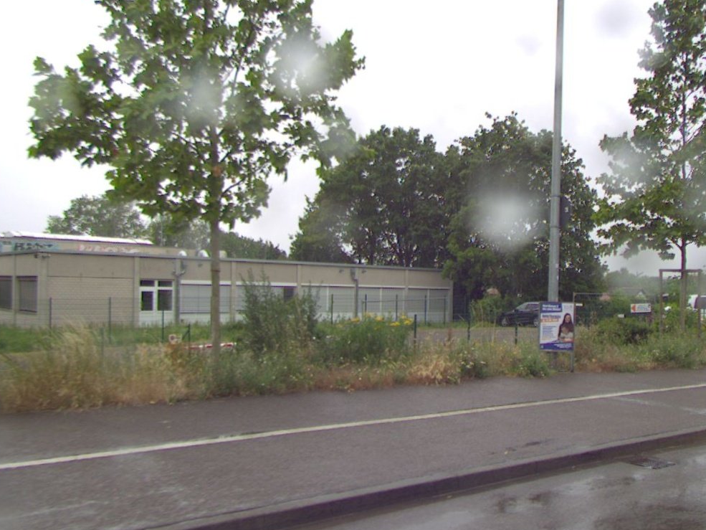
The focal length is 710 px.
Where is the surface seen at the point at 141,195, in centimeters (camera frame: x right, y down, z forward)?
(-267, -84, 927)

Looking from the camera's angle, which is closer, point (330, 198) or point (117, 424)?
point (117, 424)

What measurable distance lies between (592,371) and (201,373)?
23.4ft

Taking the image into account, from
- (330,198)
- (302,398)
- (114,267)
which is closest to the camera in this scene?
(302,398)

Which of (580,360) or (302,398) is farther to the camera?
(580,360)

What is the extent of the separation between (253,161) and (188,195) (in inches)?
39.7

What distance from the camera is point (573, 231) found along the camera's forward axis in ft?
173

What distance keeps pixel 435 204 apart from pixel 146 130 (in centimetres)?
5171

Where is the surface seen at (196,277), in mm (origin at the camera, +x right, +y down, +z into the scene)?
(-9116, 725, 42139)

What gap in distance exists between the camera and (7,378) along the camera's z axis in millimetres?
7898

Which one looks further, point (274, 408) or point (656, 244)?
point (656, 244)

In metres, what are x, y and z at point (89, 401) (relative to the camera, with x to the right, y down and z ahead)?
(-2.95, 1.48, 8.11)

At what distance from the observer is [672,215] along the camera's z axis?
16.1m

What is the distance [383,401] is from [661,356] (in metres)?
7.84

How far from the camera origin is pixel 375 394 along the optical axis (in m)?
9.42

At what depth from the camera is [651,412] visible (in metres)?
8.78

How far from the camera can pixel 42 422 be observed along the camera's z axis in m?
7.08

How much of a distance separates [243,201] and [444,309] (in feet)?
150

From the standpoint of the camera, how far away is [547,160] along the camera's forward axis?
51711mm

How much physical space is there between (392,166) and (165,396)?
53631 millimetres

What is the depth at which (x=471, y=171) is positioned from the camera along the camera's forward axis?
53494mm

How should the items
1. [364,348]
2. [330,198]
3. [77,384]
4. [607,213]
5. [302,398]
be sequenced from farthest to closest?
[330,198] > [607,213] > [364,348] > [302,398] > [77,384]

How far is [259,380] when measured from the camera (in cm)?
938
